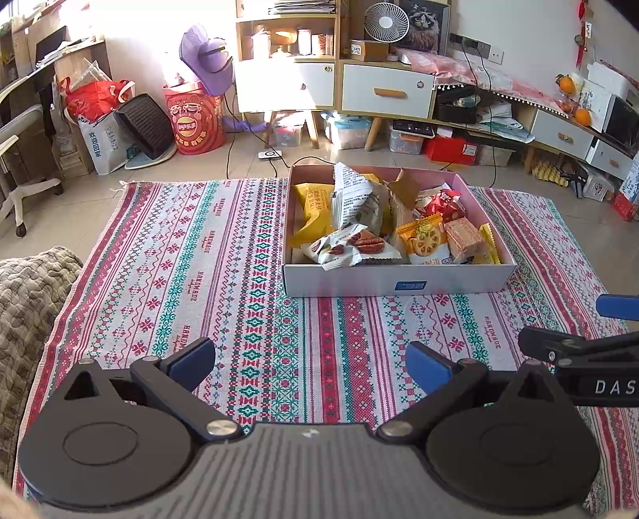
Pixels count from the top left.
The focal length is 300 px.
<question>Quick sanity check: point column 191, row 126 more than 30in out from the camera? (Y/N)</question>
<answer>Y</answer>
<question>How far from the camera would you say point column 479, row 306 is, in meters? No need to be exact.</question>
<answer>Around 0.29m.</answer>
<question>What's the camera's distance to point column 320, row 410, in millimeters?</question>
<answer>Approximately 224mm.</answer>
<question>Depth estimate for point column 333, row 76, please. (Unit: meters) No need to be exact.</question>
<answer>Its depth is about 0.94m.</answer>
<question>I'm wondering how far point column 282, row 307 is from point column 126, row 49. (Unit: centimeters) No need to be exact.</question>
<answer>Around 163cm, point to point.</answer>
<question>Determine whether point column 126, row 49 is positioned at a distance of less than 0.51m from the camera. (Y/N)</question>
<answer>N</answer>
